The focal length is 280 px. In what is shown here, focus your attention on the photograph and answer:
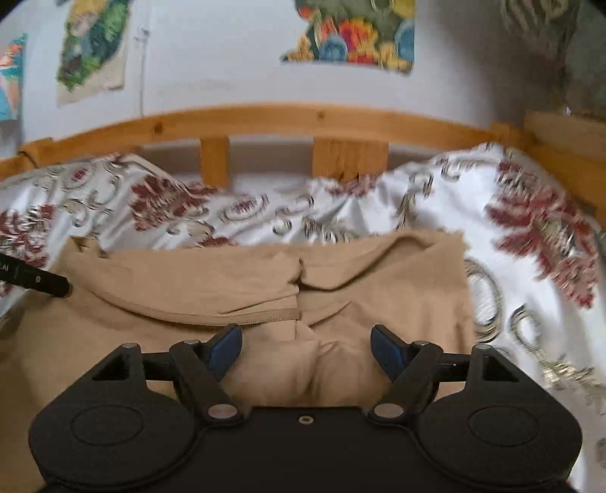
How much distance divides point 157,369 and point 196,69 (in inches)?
20.94

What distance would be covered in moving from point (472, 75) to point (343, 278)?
0.49m

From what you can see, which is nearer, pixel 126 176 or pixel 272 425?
pixel 272 425

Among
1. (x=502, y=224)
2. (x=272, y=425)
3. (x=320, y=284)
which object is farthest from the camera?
(x=502, y=224)

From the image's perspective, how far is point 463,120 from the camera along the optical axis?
39.8cm

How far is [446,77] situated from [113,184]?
0.59m

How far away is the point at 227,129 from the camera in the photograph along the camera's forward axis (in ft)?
1.26

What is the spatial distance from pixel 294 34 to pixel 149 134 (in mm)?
310

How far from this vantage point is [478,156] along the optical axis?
0.957 ft

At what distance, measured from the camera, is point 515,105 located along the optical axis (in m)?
0.37

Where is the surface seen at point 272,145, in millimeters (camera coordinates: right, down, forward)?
(-54, -182, 412)

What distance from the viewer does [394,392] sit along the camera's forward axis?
62 mm

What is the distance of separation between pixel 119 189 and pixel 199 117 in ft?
0.56

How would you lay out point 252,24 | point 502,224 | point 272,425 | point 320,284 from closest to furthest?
point 272,425 < point 320,284 < point 502,224 < point 252,24

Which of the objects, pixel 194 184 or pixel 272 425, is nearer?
pixel 272 425

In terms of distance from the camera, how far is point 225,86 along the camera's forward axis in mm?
414

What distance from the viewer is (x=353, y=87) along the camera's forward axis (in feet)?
1.32

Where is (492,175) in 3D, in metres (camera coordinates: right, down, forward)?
(0.217, -0.099, 0.261)

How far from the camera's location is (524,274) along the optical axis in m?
0.18

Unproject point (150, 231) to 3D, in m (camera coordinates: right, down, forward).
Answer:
(-0.202, -0.037, 0.320)

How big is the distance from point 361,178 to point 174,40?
1.540ft

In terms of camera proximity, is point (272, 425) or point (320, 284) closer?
point (272, 425)

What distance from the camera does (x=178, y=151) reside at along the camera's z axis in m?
0.42
